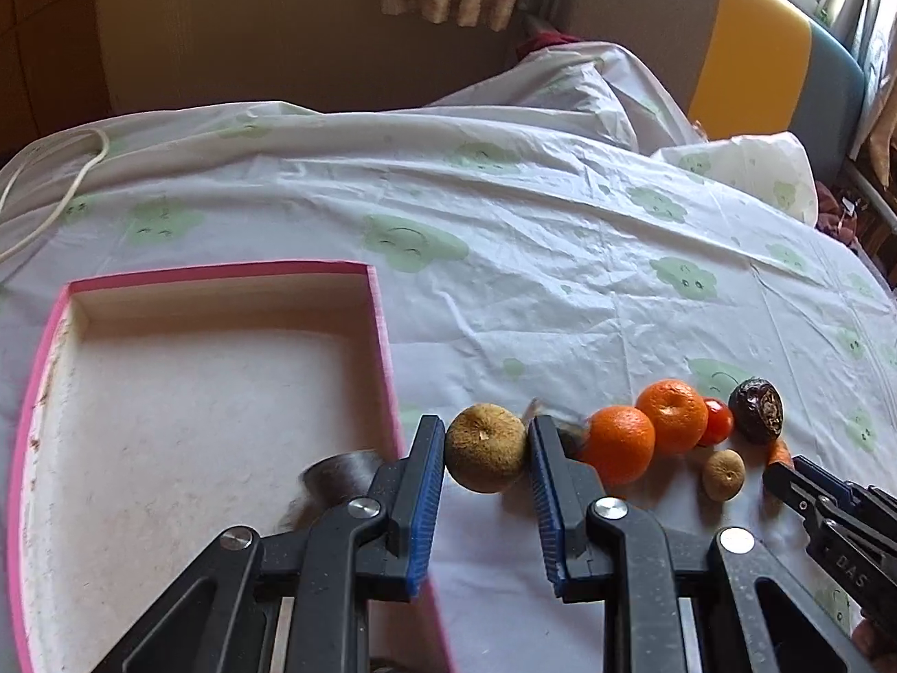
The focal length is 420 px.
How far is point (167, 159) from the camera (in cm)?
25.6
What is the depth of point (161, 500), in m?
0.131
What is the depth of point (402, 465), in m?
0.097
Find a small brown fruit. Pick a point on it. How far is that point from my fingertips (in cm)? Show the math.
Where the fingertips would meet: at (484, 424), depth ≈ 13.1 cm
Small brown fruit: at (485, 441), depth ≈ 11.5 cm
Ahead = object depth - fingertip depth = 11.5 - 13.1 = -1.6 cm
Right of the fingertips ≈ 0.0 cm
Down from the fingertips ≈ 0.1 cm
Straight-line distance = sqrt(ahead^2 + right^2 + down^2) = sqrt((-1.6)^2 + 0.0^2 + 0.1^2) = 1.6 cm
